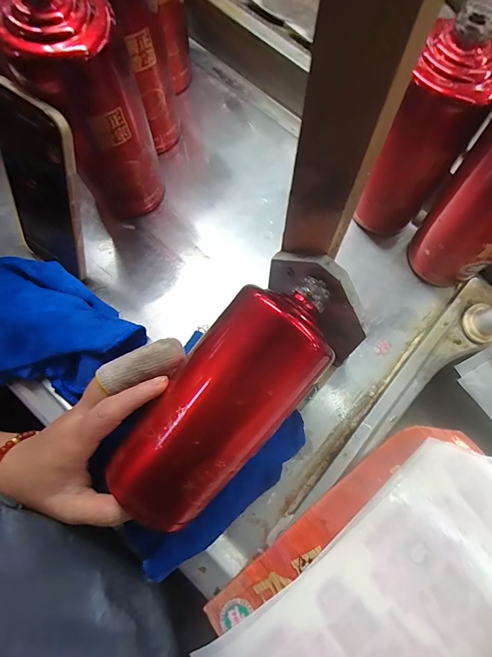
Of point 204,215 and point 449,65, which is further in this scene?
point 204,215

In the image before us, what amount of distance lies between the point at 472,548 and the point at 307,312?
25.1 centimetres

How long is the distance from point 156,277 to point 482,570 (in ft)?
1.35

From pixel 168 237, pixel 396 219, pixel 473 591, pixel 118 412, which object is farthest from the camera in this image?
pixel 168 237

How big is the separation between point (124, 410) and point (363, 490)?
0.717ft

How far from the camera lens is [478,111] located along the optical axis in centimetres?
25.6

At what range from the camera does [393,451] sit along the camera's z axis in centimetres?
31.9

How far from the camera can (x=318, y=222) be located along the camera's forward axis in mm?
228

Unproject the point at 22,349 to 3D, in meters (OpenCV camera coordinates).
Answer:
(-0.193, 0.019, 0.327)

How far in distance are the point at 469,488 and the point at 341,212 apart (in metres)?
0.27

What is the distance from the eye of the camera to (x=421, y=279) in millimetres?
390

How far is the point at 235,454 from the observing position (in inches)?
9.42

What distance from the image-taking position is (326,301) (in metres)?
0.26

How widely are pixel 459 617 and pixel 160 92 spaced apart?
551 millimetres

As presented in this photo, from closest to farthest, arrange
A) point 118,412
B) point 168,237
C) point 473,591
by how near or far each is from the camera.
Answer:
point 118,412, point 473,591, point 168,237

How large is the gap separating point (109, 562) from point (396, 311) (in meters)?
0.35

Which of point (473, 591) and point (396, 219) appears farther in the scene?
point (396, 219)

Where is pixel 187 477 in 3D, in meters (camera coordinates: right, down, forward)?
(-0.037, 0.096, 0.226)

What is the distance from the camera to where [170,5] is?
378mm

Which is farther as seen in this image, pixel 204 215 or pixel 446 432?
pixel 204 215

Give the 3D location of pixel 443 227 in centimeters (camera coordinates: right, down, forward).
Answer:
(18.5, -9.3, 31.9)

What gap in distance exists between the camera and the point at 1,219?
0.40 m

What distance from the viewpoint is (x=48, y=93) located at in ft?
0.90
